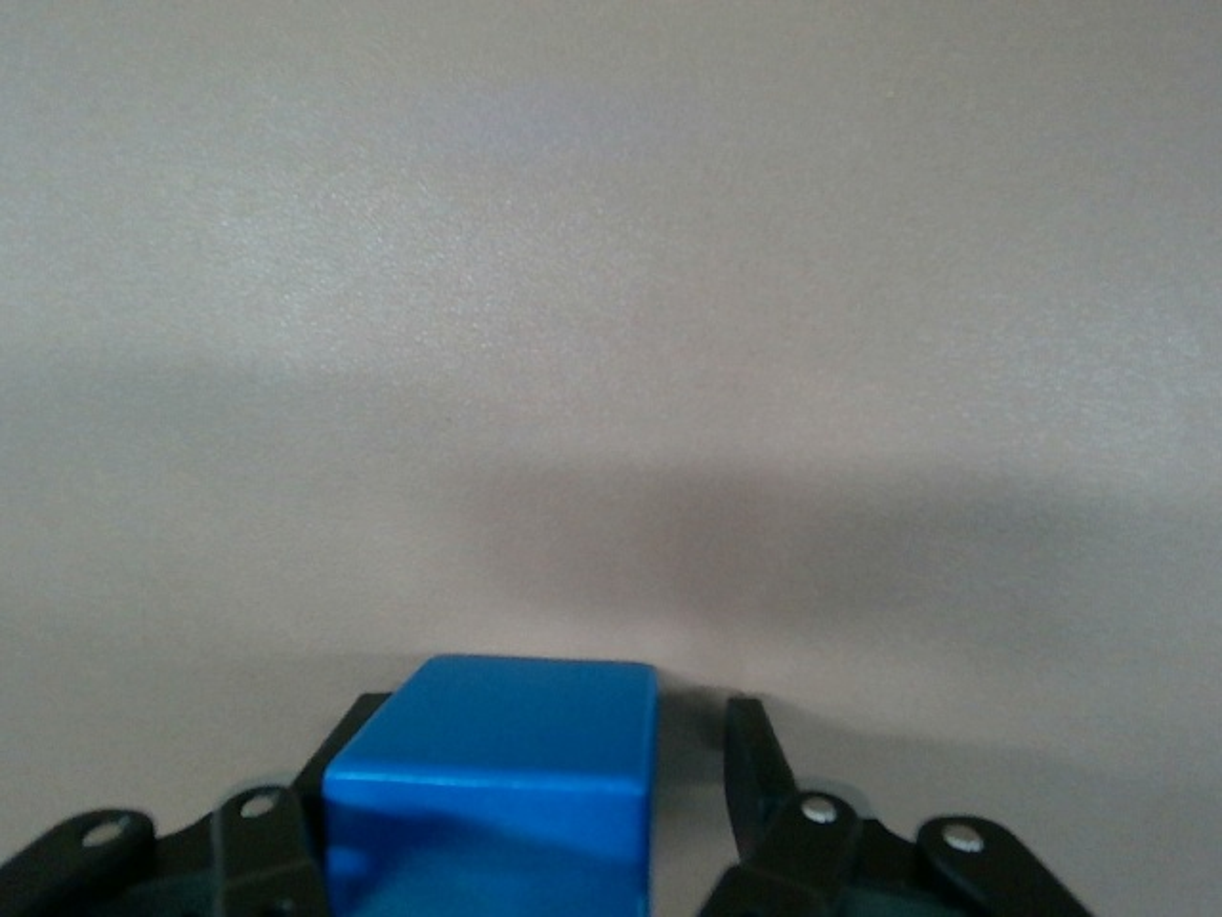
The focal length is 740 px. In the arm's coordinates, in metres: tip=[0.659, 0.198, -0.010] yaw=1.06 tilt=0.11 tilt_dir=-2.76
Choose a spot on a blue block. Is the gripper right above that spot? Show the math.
Blue block: pixel (499, 782)
Going straight down, the gripper lands at: (567, 730)
Error right in the image: about -0.003 m
Error up in the image: about 0.013 m, after correcting for the viewing angle (in raw pixels, the point is below the landing spot)
Image right, in the arm's axes = (cos(yaw), sin(yaw)) = (cos(1.06), sin(1.06)) = (0.489, 0.872)
Image up, in the arm's axes = (-sin(yaw), cos(yaw)) = (-0.872, 0.489)
Move = error right * image right + error up * image up = -0.003 * (0.489, 0.872) + 0.013 * (-0.872, 0.489) = (-0.013, 0.004) m
Target = tip + move = (0.659, 0.198) + (-0.013, 0.004) = (0.646, 0.202) m
Distance to move = sqrt((-0.013)^2 + 0.004^2) = 0.014 m
Lined up (within 0.02 m)? 0.014 < 0.02, so yes
